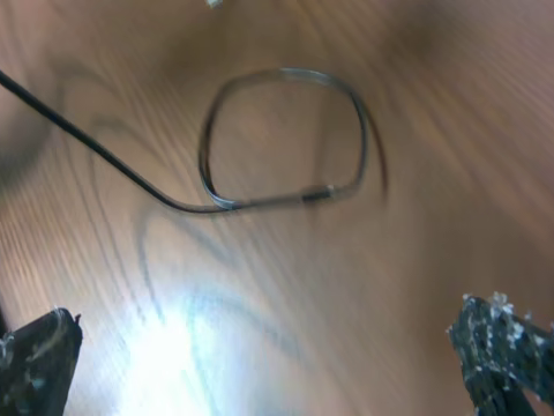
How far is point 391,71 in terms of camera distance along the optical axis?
12.95 inches

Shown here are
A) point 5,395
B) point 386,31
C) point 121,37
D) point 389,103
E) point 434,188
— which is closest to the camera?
point 5,395

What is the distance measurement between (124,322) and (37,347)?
248 mm

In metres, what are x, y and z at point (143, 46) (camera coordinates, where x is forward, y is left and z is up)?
(0.384, 0.141, 0.170)

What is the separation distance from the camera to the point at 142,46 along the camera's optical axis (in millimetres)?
385

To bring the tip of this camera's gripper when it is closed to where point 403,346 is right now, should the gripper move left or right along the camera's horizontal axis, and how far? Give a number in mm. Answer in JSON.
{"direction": "right", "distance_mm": 93}

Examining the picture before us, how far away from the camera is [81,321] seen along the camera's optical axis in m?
0.310

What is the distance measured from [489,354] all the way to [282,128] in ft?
0.889

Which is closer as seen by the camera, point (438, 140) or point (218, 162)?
point (438, 140)

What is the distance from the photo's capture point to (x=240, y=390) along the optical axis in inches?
10.80

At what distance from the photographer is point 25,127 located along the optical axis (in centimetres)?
38.0

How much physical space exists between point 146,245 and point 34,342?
25.3 cm

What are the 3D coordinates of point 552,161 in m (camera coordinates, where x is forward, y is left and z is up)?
(0.286, -0.203, 0.035)

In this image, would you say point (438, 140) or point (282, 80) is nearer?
point (438, 140)

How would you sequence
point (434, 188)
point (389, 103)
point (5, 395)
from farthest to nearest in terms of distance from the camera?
point (389, 103) → point (434, 188) → point (5, 395)

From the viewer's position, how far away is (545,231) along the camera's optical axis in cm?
27.3

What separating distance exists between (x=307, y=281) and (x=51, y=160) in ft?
0.921

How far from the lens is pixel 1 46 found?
0.422 meters

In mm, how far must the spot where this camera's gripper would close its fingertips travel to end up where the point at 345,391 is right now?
200

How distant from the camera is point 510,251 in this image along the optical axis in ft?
0.896

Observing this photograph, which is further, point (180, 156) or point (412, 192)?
point (180, 156)

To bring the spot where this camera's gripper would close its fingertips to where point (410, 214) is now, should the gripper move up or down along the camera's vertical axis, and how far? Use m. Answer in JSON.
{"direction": "up", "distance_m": 0.030}

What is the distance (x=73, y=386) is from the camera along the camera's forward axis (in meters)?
0.295

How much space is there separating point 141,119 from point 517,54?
0.334m

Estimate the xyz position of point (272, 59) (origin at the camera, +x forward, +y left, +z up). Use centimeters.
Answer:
(35.2, 0.4, 14.0)

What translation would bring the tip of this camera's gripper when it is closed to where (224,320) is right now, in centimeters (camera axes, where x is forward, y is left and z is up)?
(19.6, 3.6, -5.3)

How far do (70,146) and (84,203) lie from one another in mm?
67
